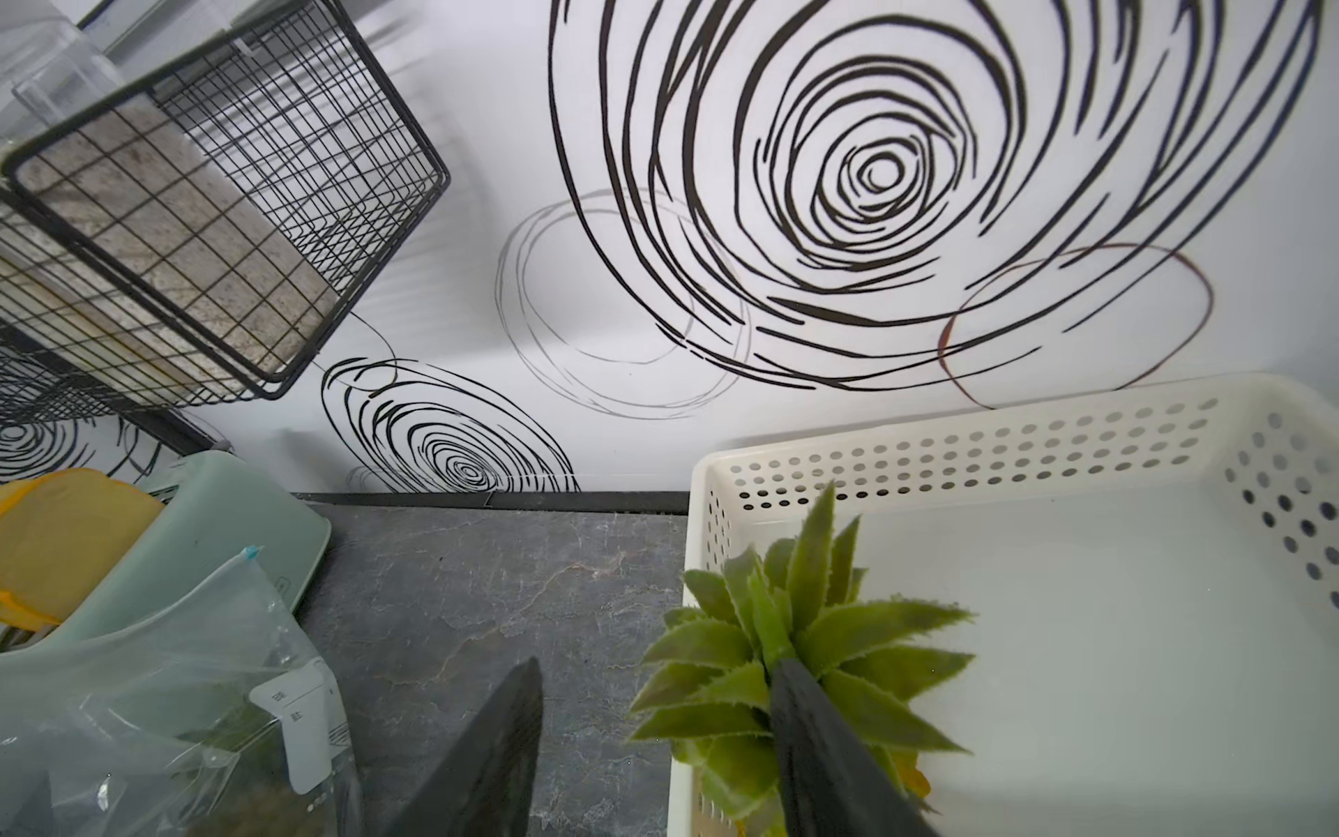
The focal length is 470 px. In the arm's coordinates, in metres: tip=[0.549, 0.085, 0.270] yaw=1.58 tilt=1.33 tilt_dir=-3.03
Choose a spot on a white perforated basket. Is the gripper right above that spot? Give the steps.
White perforated basket: at (1127, 524)
Going straight down, the gripper lands at: (745, 780)
Error right in the picture: about 0.229 m
Error up in the picture: about 0.148 m
Picture right, in the arm's axes = (cos(yaw), sin(yaw)) = (cos(1.58), sin(1.58)) = (-0.009, 1.000)
Picture up, in the arm's axes = (-sin(yaw), cos(yaw)) = (-1.000, -0.009)
Move = error right * picture right + error up * picture up = 0.229 * (-0.009, 1.000) + 0.148 * (-1.000, -0.009) = (-0.150, 0.228) m
New position = tip + move = (0.549, 0.085) + (-0.150, 0.228) = (0.399, 0.313) m
Distance to move = sqrt((-0.150)^2 + 0.228^2) = 0.273 m
Lined up (within 0.02 m)? 0.273 >= 0.02, so no
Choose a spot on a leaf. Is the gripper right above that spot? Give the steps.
Leaf: at (853, 629)
Going straight down, the gripper lands at: (745, 780)
Error right in the picture: about 0.041 m
Error up in the picture: about 0.025 m
Picture right, in the arm's axes = (cos(yaw), sin(yaw)) = (cos(1.58), sin(1.58)) = (-0.009, 1.000)
Picture up, in the arm's axes = (-sin(yaw), cos(yaw)) = (-1.000, -0.009)
Move = error right * picture right + error up * picture up = 0.041 * (-0.009, 1.000) + 0.025 * (-1.000, -0.009) = (-0.025, 0.041) m
New position = tip + move = (0.549, 0.085) + (-0.025, 0.041) = (0.524, 0.126) m
Distance to move = sqrt((-0.025)^2 + 0.041^2) = 0.048 m
Lined up (within 0.02 m)? 0.048 >= 0.02, so no
